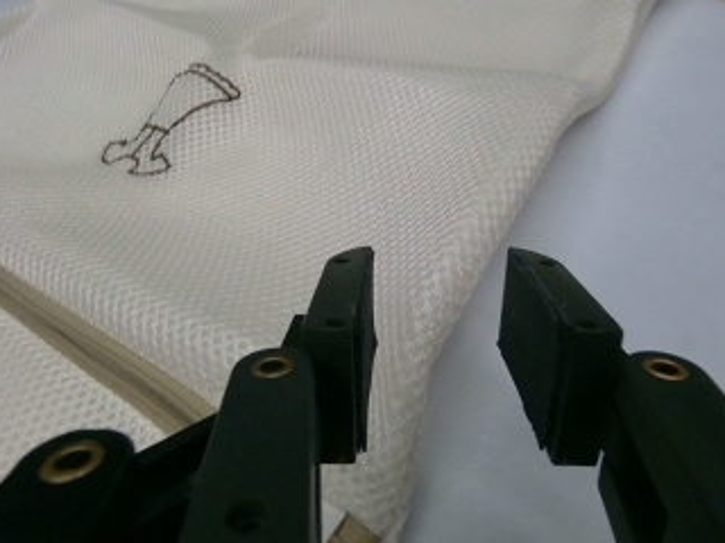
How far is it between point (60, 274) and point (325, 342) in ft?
0.48

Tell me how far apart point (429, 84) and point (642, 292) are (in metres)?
0.13

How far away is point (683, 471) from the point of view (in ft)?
0.17

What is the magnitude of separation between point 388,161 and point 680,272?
0.12m

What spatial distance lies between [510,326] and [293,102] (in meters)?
0.18

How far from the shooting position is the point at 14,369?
0.550 feet

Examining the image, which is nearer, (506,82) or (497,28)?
(506,82)

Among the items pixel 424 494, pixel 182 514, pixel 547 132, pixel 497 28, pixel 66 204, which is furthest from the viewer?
pixel 497 28

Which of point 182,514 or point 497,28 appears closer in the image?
point 182,514

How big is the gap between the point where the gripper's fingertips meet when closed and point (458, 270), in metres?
0.04

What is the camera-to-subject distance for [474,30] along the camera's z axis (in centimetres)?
28.1

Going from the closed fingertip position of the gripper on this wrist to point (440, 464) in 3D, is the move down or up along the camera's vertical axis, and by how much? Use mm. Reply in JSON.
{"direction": "down", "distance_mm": 51}

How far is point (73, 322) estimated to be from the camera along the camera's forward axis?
172 millimetres

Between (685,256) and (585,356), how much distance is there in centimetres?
13.8

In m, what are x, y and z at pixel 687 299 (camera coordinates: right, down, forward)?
(0.115, 0.010, 0.166)

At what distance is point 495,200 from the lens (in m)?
0.17

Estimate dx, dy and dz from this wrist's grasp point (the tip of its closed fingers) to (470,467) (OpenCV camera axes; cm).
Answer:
(1.5, 5.1, 3.1)

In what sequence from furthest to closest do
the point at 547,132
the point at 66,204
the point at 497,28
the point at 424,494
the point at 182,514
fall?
1. the point at 497,28
2. the point at 66,204
3. the point at 547,132
4. the point at 424,494
5. the point at 182,514

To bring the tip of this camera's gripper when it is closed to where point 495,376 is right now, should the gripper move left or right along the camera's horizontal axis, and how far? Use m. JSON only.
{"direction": "right", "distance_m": 0.027}

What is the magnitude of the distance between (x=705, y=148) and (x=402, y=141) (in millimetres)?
135

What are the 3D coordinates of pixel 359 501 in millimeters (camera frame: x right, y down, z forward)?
(-1, 51, 109)

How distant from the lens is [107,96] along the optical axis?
0.28m

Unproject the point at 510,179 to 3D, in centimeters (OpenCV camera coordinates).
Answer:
(5.4, -3.3, 17.5)

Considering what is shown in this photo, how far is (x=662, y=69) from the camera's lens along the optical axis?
0.24 m

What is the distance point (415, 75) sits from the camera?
0.23 meters

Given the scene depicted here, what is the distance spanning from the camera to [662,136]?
215mm

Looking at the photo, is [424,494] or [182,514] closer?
[182,514]
